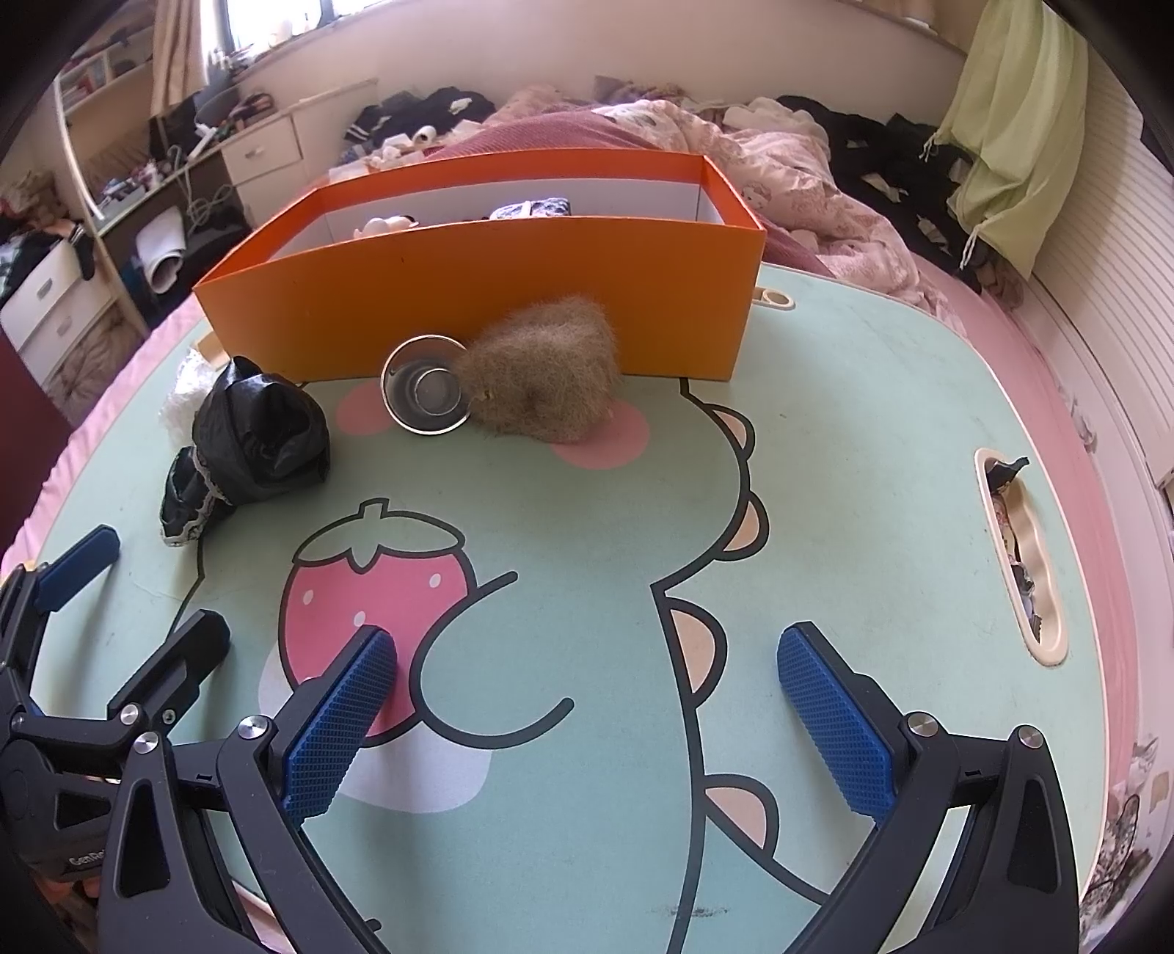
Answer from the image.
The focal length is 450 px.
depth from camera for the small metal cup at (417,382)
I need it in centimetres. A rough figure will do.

Its depth is about 17 cm.

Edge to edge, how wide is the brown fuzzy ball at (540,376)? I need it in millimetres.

Looks like 56 mm.

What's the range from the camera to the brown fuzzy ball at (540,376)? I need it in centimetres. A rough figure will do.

About 15 cm.

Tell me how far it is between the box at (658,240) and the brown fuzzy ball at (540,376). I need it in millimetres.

Best guess: 62 mm.

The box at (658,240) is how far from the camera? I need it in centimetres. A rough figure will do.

Approximately 13 cm.

